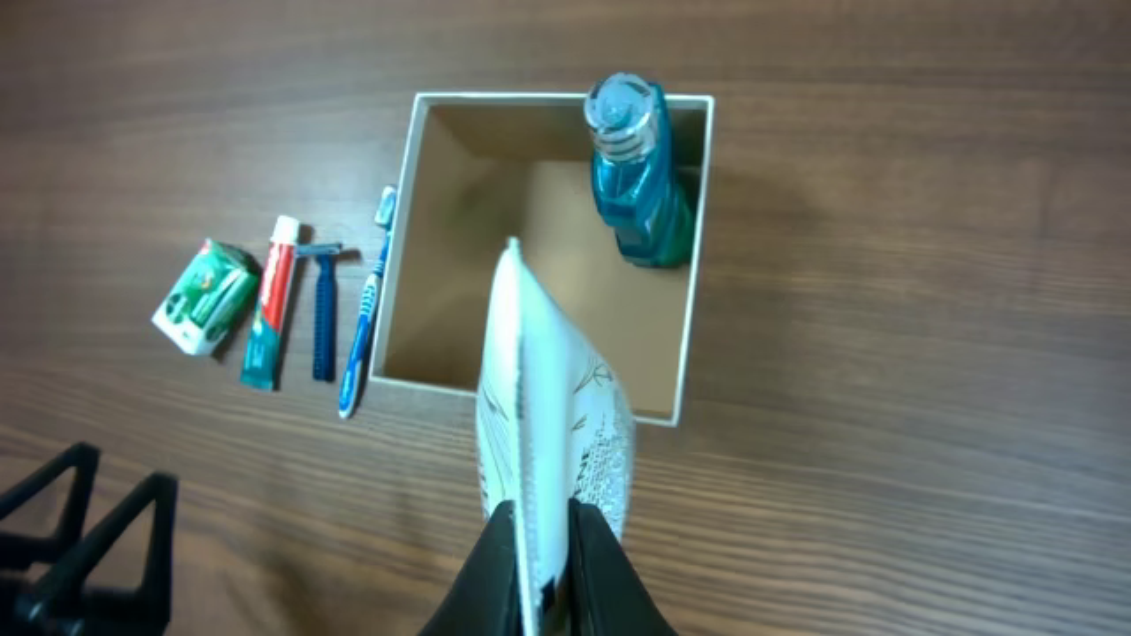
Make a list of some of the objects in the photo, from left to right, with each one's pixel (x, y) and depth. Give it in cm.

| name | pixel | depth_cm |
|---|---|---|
| green soap bar | [220, 281] | 47.3 |
| toothpaste tube | [260, 364] | 47.4 |
| blue toothbrush | [349, 393] | 45.2 |
| cardboard box | [479, 170] | 45.4 |
| blue mouthwash bottle | [637, 191] | 30.3 |

